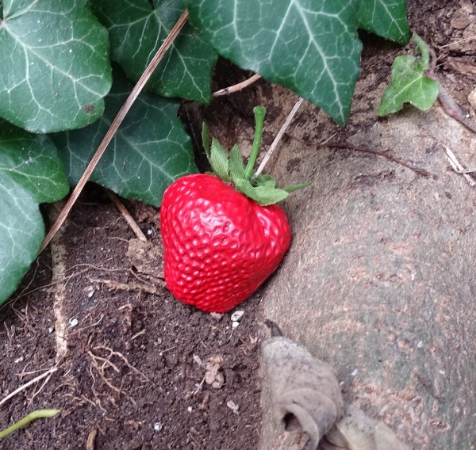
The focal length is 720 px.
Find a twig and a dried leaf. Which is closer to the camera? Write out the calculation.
Twig: pixel (117, 123), depth ~ 21.9 cm
Dried leaf: pixel (302, 387), depth ~ 16.8 cm
Depths: 16.8 < 21.9
Closer: dried leaf
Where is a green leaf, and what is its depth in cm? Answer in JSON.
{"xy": [132, 146], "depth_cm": 22.6}
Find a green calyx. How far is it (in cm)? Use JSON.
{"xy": [247, 173], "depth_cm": 20.8}
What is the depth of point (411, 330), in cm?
17.9
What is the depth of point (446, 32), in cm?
21.8
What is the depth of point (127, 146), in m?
0.226
